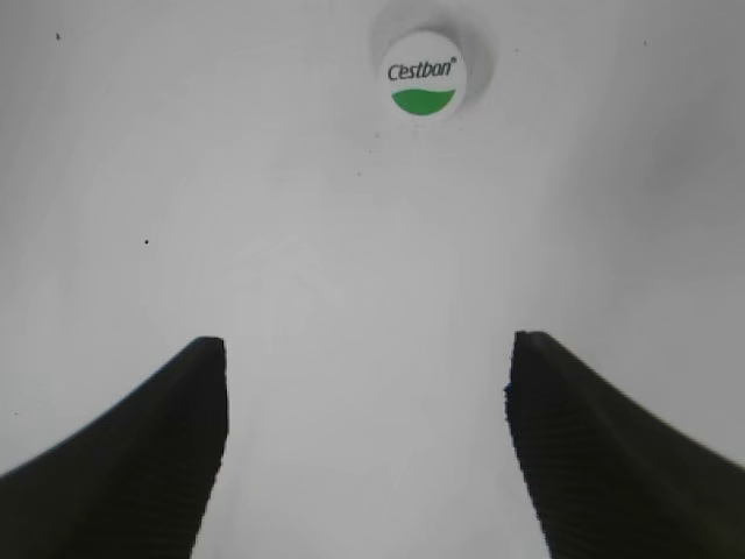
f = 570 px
How far does the cap at [424, 73] sit to either side of the jaws in metres? Tell me briefly.
=> About 0.020 m right, I think.
The cap at [424, 73] — depth in metres? Tell me briefly.
=> 0.185 m.
